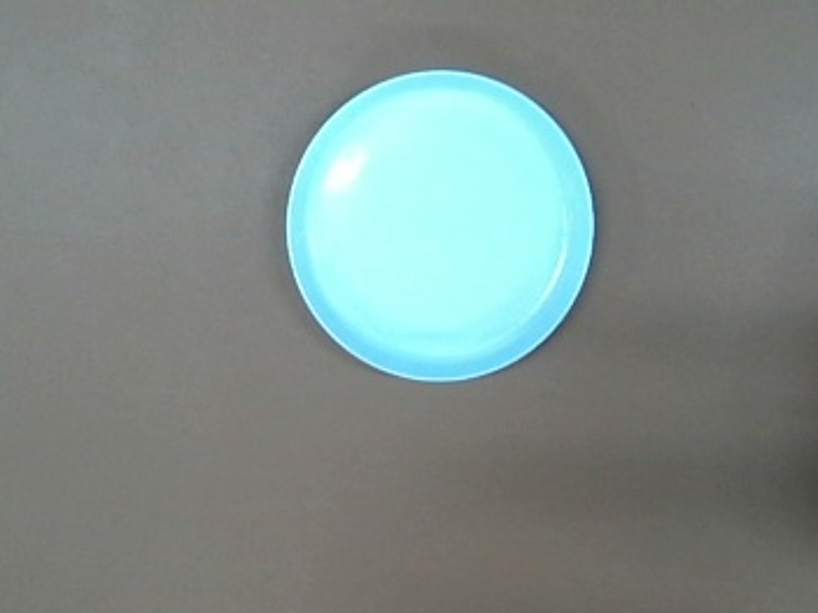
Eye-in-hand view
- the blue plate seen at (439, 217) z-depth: 560 mm
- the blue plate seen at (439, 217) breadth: 186 mm
